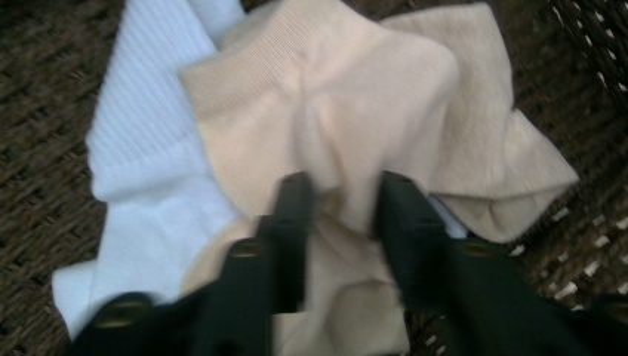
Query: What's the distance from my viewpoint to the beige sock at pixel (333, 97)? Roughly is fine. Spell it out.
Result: ten centimetres
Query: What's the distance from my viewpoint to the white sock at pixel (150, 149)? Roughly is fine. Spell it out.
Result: thirteen centimetres
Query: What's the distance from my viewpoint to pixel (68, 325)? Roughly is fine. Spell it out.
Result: thirteen centimetres
